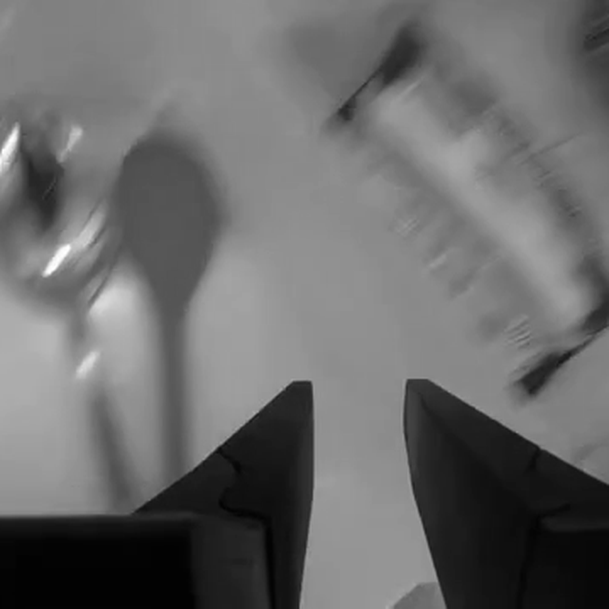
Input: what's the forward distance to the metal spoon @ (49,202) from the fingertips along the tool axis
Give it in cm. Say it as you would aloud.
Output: nine centimetres
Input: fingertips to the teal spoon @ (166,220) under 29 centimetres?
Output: yes
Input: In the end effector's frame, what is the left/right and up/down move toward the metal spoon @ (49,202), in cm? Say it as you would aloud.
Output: left ten centimetres; up three centimetres
